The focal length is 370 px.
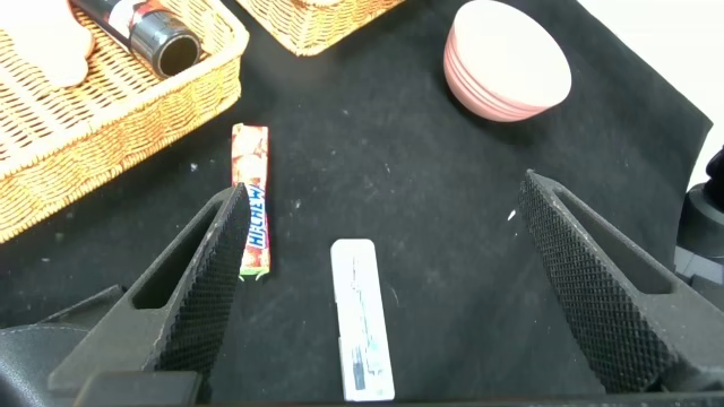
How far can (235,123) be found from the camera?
1.079 ft

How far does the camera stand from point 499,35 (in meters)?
0.432

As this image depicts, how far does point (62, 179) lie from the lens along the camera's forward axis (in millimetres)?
237

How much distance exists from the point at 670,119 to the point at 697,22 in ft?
0.571

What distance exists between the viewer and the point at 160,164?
29.2 centimetres

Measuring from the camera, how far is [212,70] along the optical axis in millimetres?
271

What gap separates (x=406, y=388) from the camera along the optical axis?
27.7cm

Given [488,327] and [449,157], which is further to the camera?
[449,157]

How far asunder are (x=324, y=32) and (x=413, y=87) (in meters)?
0.118

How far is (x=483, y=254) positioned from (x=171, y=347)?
0.326m

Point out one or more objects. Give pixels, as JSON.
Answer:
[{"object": "clear cutlery box", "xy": [362, 319]}, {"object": "red candy pack", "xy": [255, 197]}]

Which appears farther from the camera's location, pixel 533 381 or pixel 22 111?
pixel 533 381

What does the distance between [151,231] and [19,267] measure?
0.078m

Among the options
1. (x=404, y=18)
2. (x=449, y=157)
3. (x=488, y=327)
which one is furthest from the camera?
(x=404, y=18)

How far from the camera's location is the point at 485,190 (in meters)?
0.390

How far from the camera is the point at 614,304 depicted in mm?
79

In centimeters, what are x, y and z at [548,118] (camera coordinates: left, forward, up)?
(-25.2, 47.4, 10.9)

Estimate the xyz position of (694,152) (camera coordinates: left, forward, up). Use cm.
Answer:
(-51.4, 54.8, 7.6)
